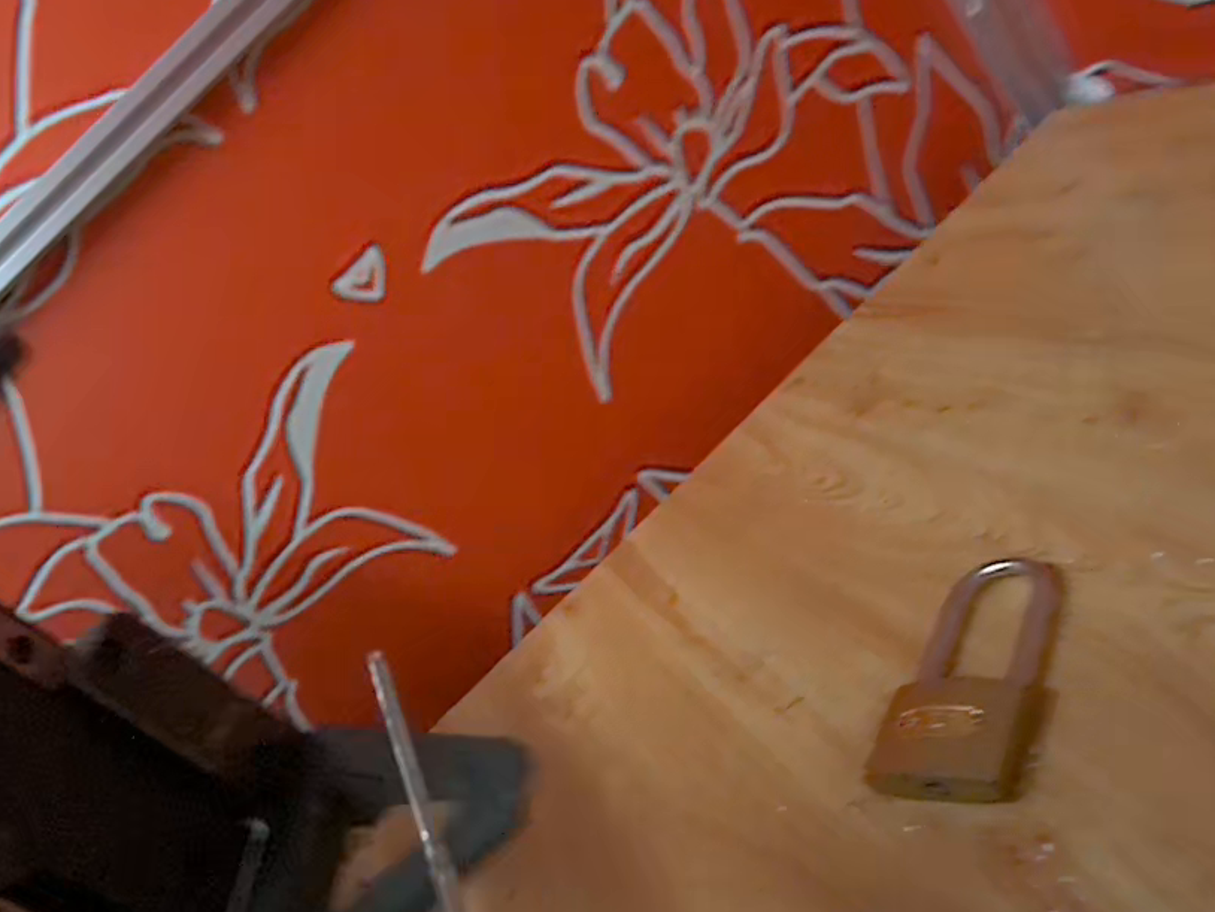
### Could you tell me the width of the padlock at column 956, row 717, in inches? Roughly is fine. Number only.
2

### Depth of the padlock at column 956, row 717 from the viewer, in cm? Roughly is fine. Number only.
40

